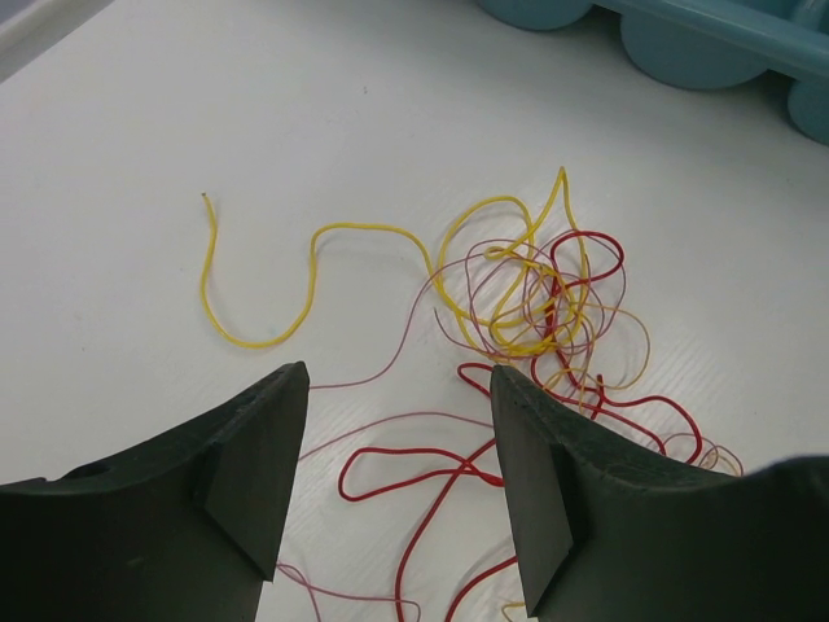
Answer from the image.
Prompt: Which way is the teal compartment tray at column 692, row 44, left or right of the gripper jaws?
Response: right

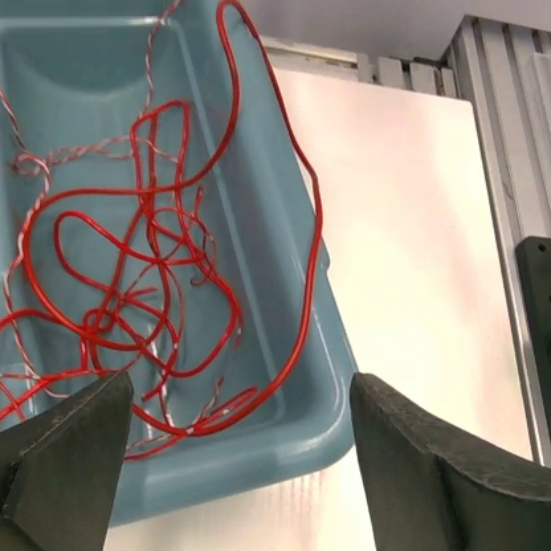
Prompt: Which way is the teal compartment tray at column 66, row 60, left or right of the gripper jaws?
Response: left

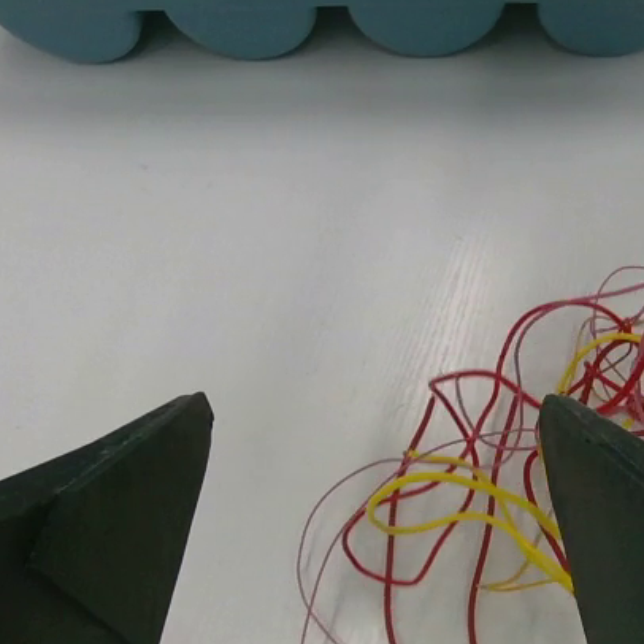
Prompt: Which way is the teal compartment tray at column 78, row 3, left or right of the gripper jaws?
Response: left

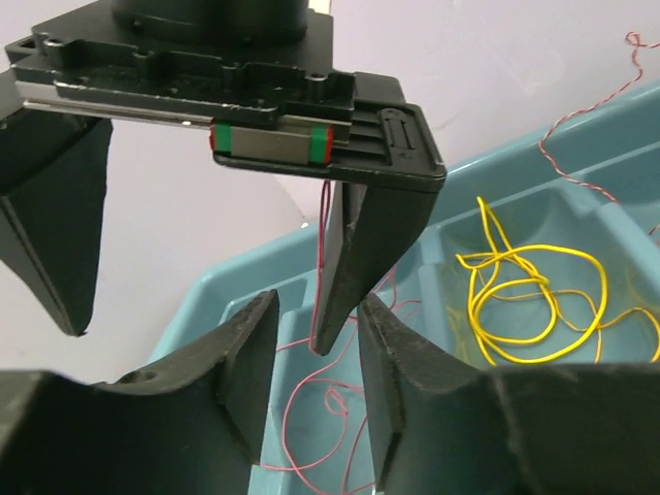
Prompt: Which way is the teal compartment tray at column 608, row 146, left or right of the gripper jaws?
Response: right

